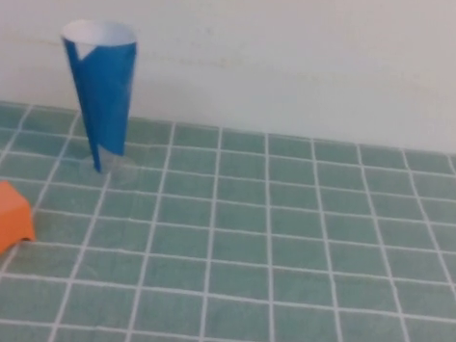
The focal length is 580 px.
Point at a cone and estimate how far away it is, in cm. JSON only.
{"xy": [101, 47], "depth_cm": 42.5}
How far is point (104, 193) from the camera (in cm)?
52.2
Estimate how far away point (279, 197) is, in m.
0.553
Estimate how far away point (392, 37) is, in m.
0.563
